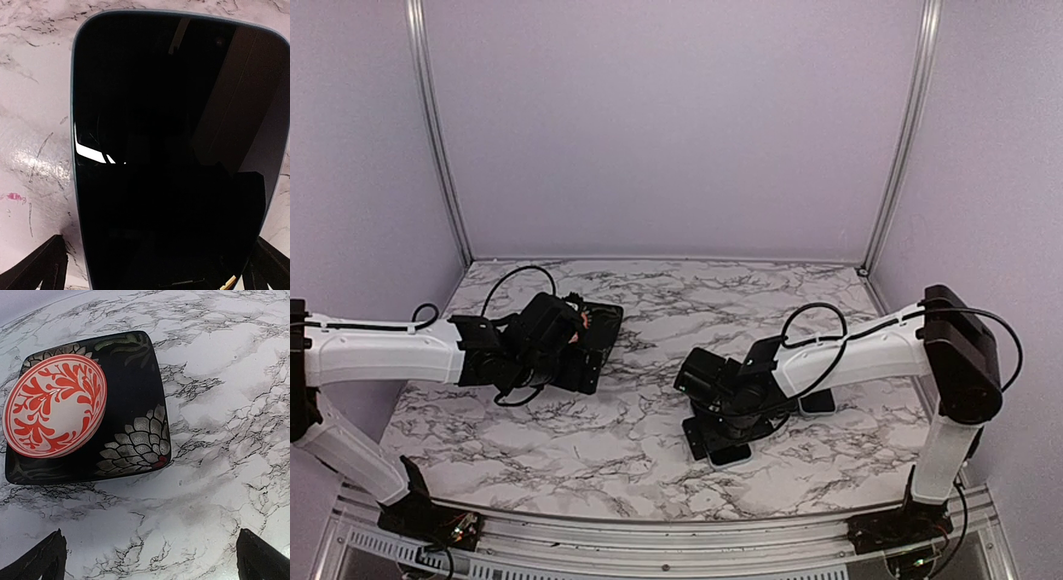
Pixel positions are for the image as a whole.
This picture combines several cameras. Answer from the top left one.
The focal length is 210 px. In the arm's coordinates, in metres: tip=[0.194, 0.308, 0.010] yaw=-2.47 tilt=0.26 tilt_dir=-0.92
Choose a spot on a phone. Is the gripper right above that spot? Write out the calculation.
Phone: pixel (182, 151)
Where the gripper would land: (154, 248)
Error right in the image ≈ 0.011 m
Error up in the image ≈ 0.050 m
Image right, in the arm's axes = (cos(yaw), sin(yaw)) = (cos(-2.47), sin(-2.47)) = (-0.783, -0.622)
Image up, in the arm's axes = (-sin(yaw), cos(yaw)) = (0.622, -0.783)
Move = error right · image right + error up · image up = 0.011 · (-0.783, -0.622) + 0.050 · (0.622, -0.783) = (0.022, -0.046) m
Target = tip + move = (0.194, 0.308) + (0.022, -0.046) = (0.216, 0.262) m
Length of the move = √(0.022² + (-0.046)²) = 0.051 m
Lined up (within 0.02 m)? 0.051 ≥ 0.02, so no
